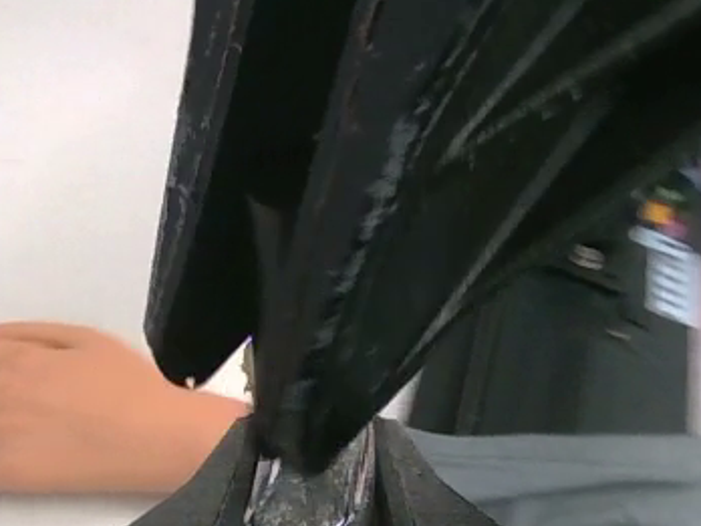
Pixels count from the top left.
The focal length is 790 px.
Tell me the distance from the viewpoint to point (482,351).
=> about 46.0 centimetres
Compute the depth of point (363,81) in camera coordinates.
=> about 7.5 centimetres
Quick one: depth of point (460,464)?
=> about 34.6 centimetres
